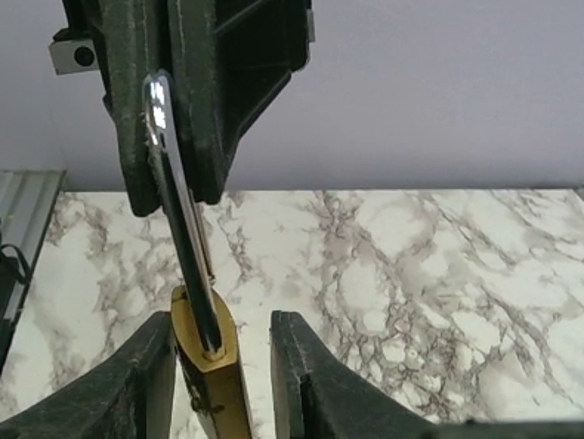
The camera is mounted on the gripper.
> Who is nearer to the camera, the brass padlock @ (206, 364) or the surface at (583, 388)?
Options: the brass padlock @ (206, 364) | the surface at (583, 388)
the brass padlock @ (206, 364)
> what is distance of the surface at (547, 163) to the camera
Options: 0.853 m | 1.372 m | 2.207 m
0.853 m
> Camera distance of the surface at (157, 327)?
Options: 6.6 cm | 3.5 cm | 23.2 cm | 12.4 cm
12.4 cm
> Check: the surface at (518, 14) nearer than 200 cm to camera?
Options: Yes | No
Yes
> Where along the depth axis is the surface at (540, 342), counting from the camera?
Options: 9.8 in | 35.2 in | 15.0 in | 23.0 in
23.0 in
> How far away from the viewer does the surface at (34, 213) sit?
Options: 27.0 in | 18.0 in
27.0 in
